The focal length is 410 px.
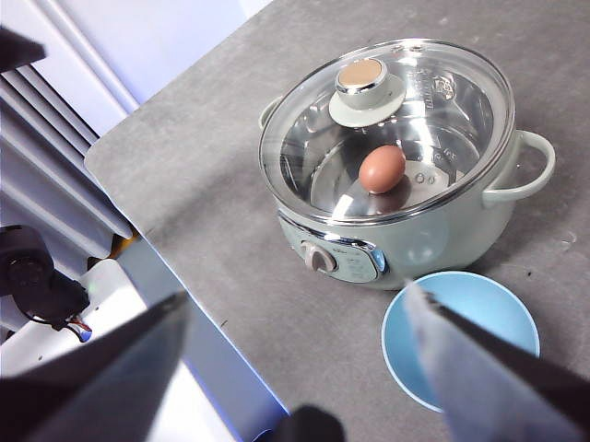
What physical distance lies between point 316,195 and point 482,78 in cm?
20.3

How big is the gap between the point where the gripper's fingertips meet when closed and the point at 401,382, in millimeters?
242

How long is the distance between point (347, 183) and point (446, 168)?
0.113 metres

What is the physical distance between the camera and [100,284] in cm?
58.3

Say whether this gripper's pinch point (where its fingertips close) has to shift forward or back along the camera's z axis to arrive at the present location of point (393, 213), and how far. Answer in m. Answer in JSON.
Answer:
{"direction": "forward", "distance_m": 0.202}

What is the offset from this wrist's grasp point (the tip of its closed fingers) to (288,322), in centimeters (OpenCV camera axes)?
(-1.6, 8.8, 32.6)

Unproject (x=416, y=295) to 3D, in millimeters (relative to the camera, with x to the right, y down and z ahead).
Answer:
(39, 26, 144)

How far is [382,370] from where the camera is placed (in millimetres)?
398

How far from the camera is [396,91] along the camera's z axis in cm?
36.6

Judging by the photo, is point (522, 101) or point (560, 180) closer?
point (560, 180)

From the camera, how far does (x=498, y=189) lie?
0.337 metres

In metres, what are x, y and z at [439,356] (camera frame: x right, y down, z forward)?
(0.037, 0.037, 0.112)

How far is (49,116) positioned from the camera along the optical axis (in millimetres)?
1343

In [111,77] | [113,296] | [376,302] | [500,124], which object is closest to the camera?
[500,124]

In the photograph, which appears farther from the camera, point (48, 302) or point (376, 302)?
point (48, 302)

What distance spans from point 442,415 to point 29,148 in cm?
148.5

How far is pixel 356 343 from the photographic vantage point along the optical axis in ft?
1.382

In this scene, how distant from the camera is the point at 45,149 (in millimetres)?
1404

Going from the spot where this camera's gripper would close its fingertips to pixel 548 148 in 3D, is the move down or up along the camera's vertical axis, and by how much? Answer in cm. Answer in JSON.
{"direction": "up", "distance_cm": 8.3}

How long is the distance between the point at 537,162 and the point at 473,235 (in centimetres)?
17.3

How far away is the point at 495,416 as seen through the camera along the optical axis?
0.289 feet

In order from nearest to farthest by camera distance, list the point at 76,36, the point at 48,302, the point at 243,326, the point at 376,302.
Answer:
1. the point at 376,302
2. the point at 243,326
3. the point at 48,302
4. the point at 76,36

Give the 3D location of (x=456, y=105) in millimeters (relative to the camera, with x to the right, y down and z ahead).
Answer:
(159, -118, 430)

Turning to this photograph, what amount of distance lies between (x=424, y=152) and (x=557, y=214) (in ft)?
0.496

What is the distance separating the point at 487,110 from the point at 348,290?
8.95 inches

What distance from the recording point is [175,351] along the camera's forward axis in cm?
11.7

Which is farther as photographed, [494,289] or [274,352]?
[274,352]
